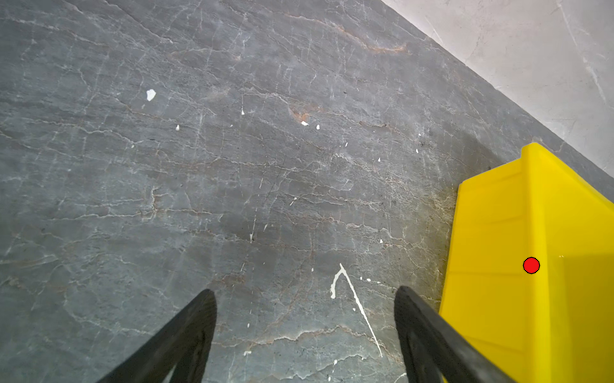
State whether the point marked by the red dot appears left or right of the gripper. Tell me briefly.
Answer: I'd say right.
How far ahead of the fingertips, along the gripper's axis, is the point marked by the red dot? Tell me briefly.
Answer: Close to 3.9 centimeters.
